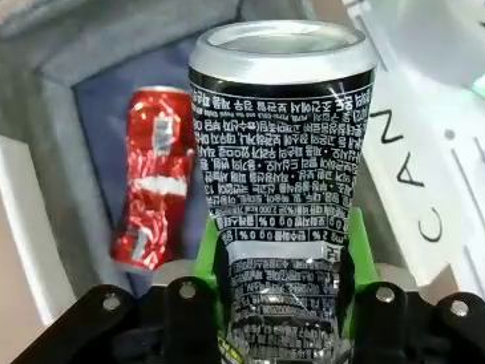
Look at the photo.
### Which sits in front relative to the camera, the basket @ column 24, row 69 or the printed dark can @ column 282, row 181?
the printed dark can

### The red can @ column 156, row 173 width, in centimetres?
~4.5 centimetres

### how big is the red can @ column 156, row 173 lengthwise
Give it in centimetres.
~13.0 centimetres

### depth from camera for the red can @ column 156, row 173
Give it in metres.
~0.330 metres

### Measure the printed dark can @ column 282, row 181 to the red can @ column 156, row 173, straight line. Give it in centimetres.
~22.8 centimetres

